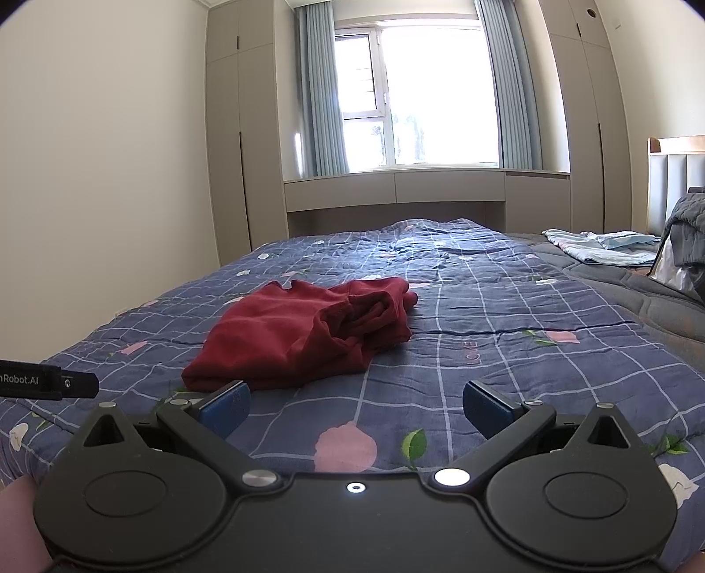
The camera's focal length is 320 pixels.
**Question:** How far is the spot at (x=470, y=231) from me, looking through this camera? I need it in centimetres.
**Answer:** 121.8

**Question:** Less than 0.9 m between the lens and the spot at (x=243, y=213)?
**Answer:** No.

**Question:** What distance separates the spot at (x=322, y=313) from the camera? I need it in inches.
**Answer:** 11.9

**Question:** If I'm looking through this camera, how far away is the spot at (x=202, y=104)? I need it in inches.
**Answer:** 71.3

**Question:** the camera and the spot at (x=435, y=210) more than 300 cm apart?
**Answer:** No.

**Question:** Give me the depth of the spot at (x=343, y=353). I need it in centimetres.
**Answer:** 29.7

